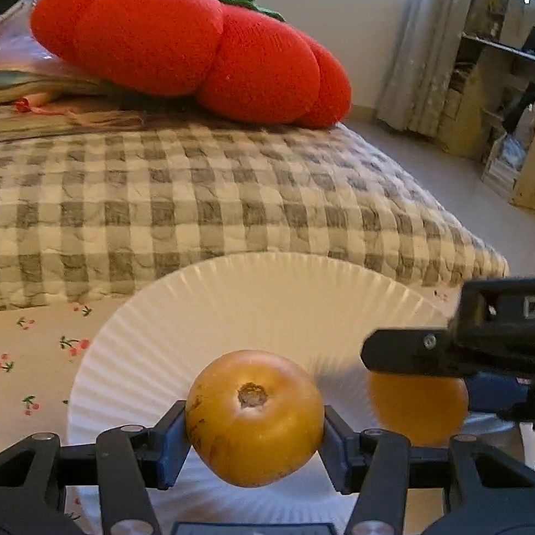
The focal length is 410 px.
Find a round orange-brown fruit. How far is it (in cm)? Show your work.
Pixel: (255, 417)
Endpoints: (194, 448), (315, 383)
Apparent size = √((315 − 194)² + (448 − 383)²) = 137 px
Physical size ≈ 4.3 cm
Depth = focal length × physical size / apparent size = 410 × 4.3 / 137 = 12.9 cm
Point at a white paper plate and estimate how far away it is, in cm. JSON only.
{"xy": [210, 304], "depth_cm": 22.2}
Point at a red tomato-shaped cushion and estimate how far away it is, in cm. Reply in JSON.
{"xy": [184, 46], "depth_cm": 27.5}
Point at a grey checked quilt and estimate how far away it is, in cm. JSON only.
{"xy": [134, 205], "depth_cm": 25.3}
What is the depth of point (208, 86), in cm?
31.0
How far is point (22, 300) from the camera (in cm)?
24.2
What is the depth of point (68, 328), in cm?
23.2
